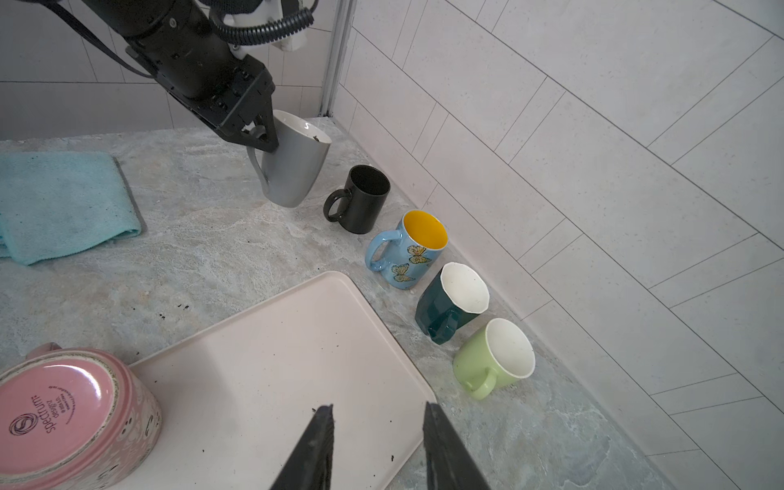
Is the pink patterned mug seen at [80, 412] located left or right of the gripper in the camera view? left
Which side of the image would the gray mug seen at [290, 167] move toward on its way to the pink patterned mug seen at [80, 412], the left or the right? left
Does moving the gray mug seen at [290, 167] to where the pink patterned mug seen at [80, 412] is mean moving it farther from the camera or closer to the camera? closer
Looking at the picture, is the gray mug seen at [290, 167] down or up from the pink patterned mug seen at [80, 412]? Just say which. up
